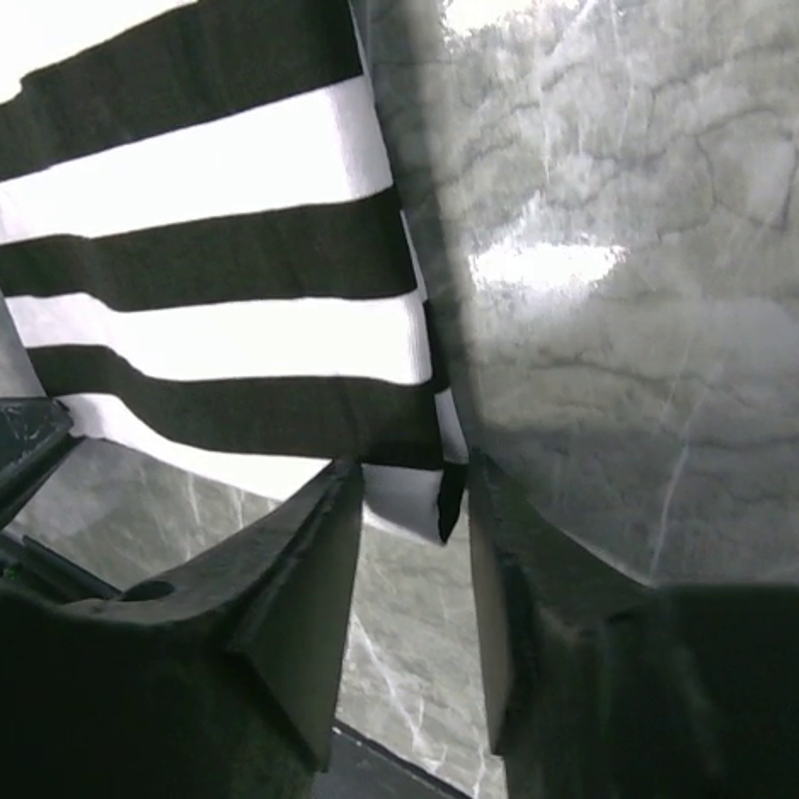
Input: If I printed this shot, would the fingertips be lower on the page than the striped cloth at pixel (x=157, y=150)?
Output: Yes.
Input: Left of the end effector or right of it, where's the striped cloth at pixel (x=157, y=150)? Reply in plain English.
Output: The answer is left.
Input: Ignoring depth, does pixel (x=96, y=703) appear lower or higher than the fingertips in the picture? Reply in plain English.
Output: Pixel (x=96, y=703) is lower in the picture.
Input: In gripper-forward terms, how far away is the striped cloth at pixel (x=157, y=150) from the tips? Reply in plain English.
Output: Estimated 5.1 centimetres.
